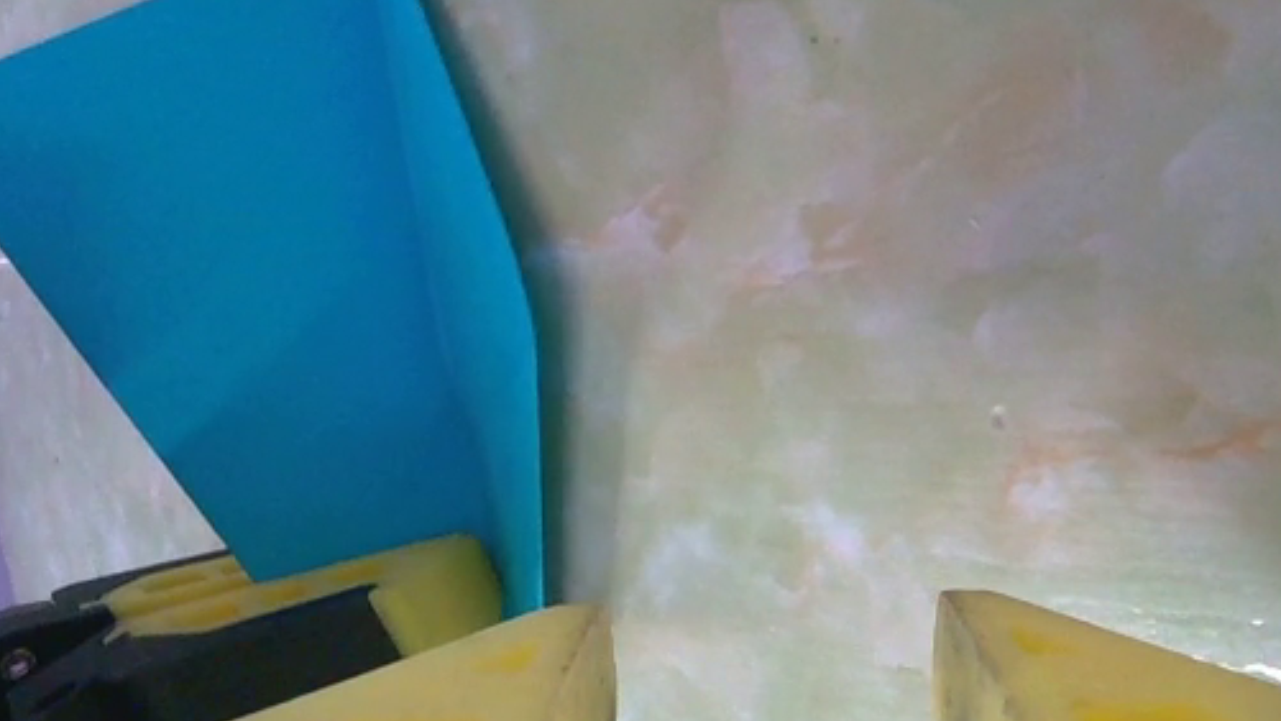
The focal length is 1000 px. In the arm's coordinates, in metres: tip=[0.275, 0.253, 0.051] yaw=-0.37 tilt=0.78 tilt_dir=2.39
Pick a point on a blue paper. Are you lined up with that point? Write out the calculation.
Blue paper: pixel (231, 182)
Going straight down, the gripper lands at: (987, 509)
Gap right in the picture ≈ -0.131 m
Gap up in the picture ≈ 0.037 m
Picture right, in the arm's axes = (cos(yaw), sin(yaw)) = (cos(-0.37), sin(-0.37)) = (0.932, -0.362)
Picture up, in the arm's axes = (-sin(yaw), cos(yaw)) = (0.362, 0.932)
Move = gap right · picture right + gap up · picture up = -0.131 · (0.932, -0.362) + 0.037 · (0.362, 0.932) = (-0.109, 0.082) m
Goal = tip + move = (0.275, 0.253) + (-0.109, 0.082) = (0.166, 0.335) m
Length of the move = √((-0.109)² + 0.082²) = 0.136 m
Lined up (within 0.02 m)? 0.136 ≥ 0.02, so no
